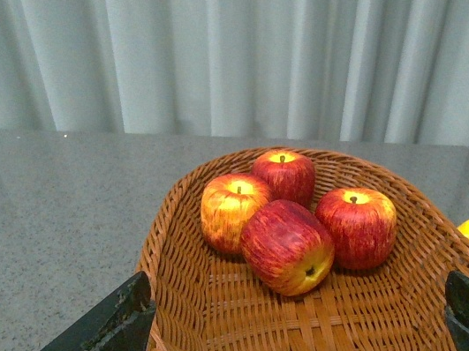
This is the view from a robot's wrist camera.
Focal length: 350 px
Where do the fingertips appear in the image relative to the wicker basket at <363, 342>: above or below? Above
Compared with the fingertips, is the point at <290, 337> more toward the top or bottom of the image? Bottom
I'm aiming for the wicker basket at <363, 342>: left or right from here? Right
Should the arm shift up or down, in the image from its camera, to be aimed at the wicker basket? Down
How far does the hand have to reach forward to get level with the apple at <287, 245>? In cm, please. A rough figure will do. 13 centimetres
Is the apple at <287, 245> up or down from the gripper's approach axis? Down
